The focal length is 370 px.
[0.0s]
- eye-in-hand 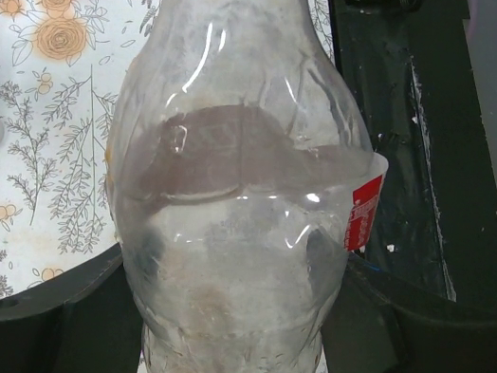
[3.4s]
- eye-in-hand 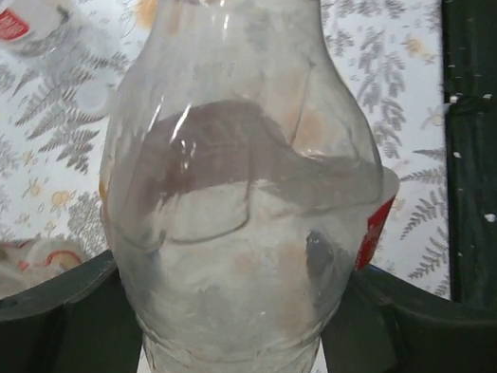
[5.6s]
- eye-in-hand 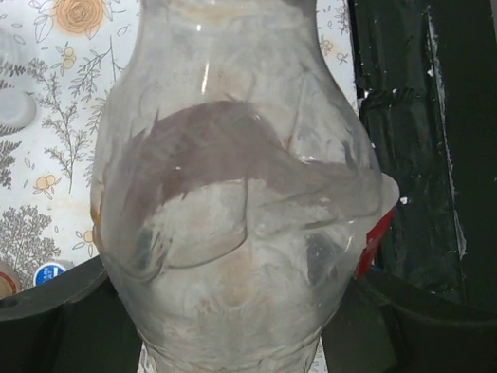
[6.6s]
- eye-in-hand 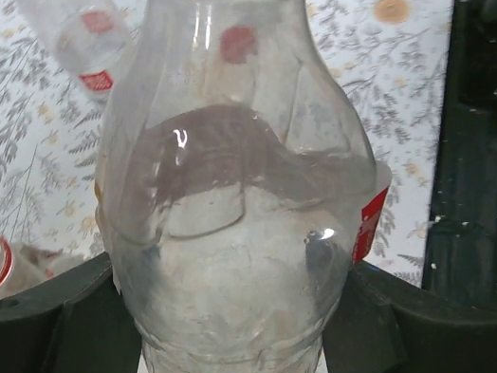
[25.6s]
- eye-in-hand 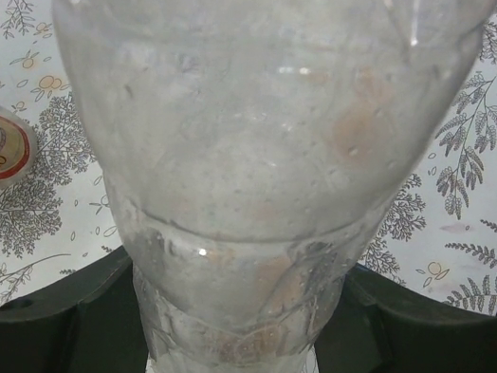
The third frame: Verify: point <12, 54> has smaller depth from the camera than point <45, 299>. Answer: No
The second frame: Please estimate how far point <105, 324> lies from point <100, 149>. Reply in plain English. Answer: They're about 26 centimeters apart.
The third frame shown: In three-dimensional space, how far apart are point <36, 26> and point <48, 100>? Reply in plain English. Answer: Just about 7 centimeters.
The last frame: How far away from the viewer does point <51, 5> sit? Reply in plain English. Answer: I'd say 29 centimeters.
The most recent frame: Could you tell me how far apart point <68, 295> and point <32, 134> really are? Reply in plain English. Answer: It comes to 20 centimeters.
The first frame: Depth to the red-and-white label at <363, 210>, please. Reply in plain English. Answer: It's roughly 8 centimeters from the lens.
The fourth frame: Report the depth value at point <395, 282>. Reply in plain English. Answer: That's 9 centimeters.
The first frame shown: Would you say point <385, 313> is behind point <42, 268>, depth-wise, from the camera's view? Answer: No
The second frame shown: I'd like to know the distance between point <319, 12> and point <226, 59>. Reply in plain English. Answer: I'd say 9 centimeters.
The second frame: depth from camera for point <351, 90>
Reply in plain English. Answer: Depth: 30 centimeters.
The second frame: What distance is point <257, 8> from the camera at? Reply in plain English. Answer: Point <257, 8> sits about 31 centimeters away.
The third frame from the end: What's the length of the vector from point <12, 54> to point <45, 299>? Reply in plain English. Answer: Close to 32 centimeters.
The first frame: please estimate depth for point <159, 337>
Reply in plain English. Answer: Roughly 9 centimeters.
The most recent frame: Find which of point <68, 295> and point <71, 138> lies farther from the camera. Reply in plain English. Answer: Point <71, 138> is further.
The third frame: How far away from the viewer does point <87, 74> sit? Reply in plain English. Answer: Estimated at 32 centimeters.
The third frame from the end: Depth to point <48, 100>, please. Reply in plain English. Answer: Point <48, 100> sits about 31 centimeters away.
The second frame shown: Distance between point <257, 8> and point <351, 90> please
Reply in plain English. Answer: It comes to 10 centimeters.
